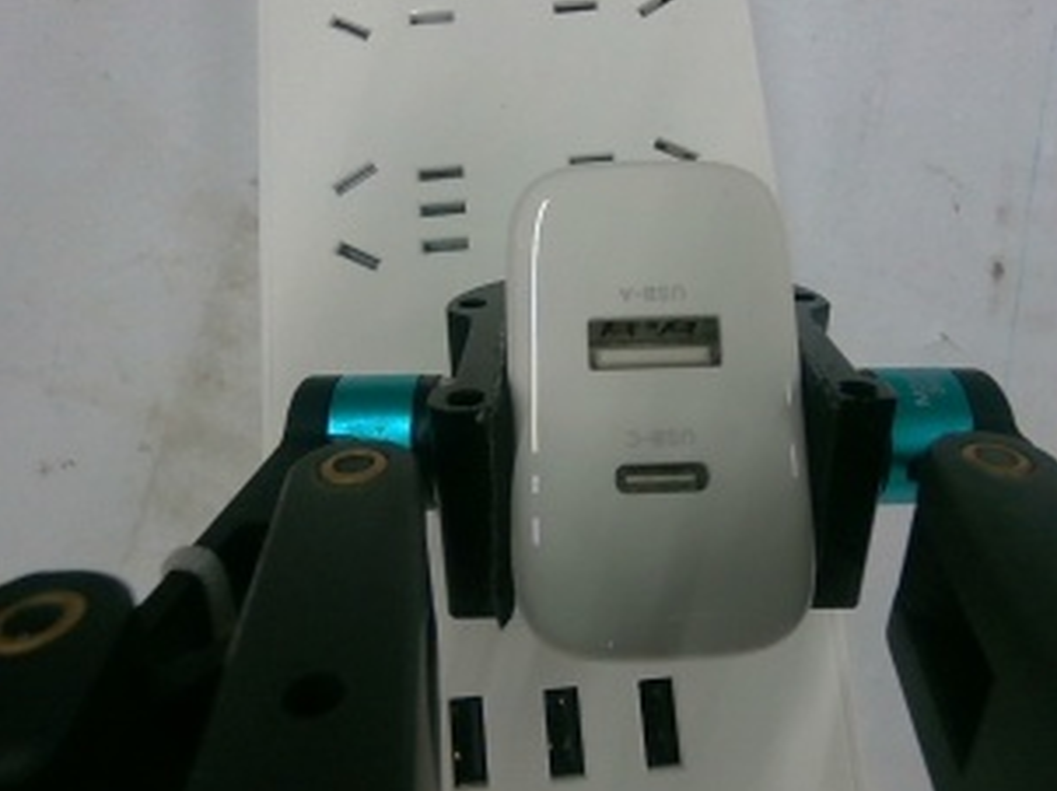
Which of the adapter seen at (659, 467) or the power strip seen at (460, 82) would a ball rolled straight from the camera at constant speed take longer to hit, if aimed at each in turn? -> The power strip.
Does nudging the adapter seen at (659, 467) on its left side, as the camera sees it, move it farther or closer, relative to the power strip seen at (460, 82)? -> Farther.
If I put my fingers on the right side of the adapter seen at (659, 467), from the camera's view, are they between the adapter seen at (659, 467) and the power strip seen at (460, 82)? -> No.
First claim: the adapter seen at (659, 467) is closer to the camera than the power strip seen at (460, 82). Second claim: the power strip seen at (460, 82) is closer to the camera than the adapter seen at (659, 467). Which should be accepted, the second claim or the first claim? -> The first claim.
